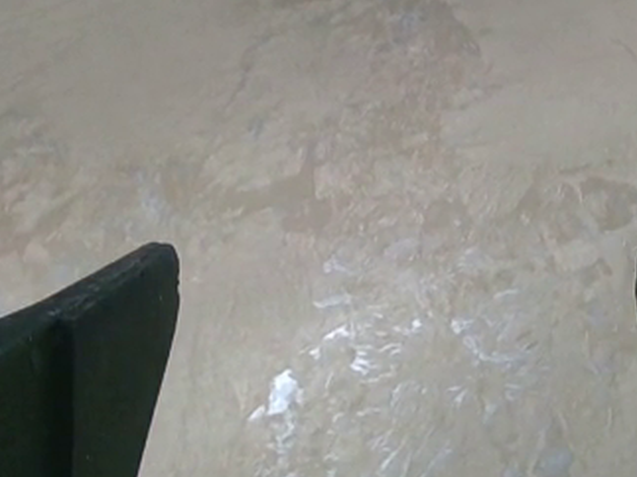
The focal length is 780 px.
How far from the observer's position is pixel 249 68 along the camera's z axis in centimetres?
35.9

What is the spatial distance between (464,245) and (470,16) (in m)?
0.126

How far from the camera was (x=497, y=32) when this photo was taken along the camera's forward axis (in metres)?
0.358

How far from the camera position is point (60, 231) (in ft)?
1.063

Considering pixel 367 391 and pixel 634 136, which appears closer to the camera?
pixel 367 391

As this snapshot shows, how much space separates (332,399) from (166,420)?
0.058 meters

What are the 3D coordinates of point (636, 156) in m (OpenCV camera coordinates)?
(0.136, -0.035, 0.319)

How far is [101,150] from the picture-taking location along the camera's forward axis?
0.342 metres

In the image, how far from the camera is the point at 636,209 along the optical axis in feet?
1.005

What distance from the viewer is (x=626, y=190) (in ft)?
1.020

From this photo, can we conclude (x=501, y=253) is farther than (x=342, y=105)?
No

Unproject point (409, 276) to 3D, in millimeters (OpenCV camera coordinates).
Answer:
(35, 15, 301)

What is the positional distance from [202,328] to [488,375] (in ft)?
0.351

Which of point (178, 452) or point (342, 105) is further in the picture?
point (342, 105)

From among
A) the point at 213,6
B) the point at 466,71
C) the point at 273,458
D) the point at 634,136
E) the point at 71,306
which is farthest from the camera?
the point at 213,6

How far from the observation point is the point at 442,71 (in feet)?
1.144

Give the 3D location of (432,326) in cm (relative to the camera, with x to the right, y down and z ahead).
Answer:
(4.3, 3.3, 29.1)

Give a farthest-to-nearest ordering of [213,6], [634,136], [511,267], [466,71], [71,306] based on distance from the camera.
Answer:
[213,6] → [466,71] → [634,136] → [511,267] → [71,306]

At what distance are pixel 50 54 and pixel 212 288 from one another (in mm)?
151

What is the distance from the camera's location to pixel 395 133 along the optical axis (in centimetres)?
33.4

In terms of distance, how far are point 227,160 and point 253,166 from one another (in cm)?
1.2

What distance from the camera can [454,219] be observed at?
1.022 ft

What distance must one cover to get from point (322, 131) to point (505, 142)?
80mm
